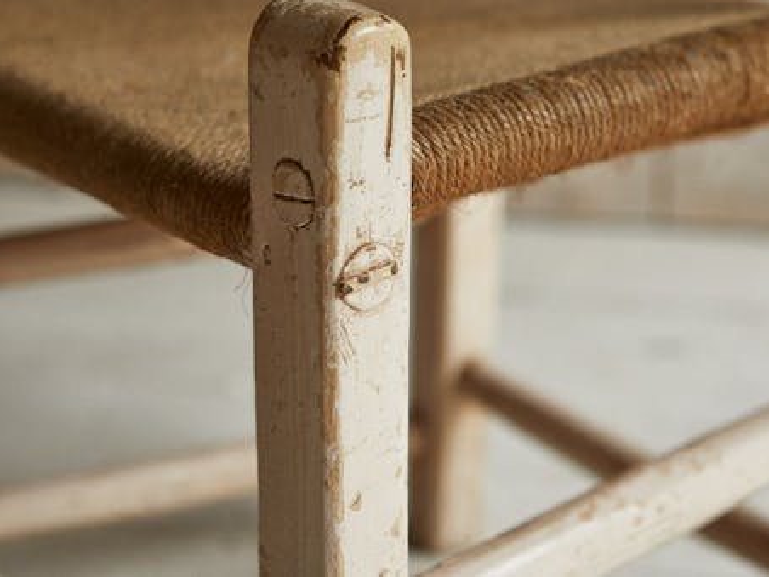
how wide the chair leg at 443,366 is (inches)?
1.6 in

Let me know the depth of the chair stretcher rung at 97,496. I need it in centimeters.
137.0 cm

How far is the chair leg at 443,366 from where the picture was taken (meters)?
1.493 m

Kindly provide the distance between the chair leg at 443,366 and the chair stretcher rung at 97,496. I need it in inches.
8.8 in

